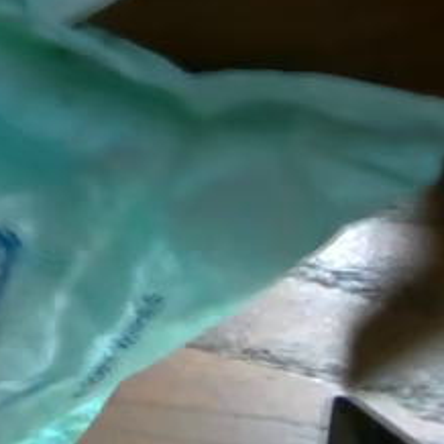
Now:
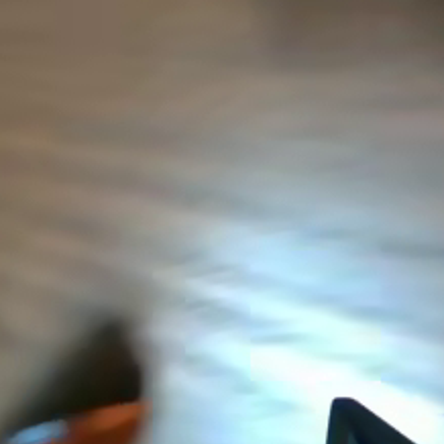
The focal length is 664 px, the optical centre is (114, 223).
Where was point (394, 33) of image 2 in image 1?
out of view
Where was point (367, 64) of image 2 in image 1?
out of view
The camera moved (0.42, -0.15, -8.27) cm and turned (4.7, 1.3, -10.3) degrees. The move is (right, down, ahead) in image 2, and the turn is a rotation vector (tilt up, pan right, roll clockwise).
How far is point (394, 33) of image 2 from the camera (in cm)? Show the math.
Match in image 1: out of view, so can't triangulate
Depth by eye: about 13.3 cm
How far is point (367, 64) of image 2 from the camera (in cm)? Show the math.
Match in image 1: out of view, so can't triangulate
Depth by eye: about 13.7 cm
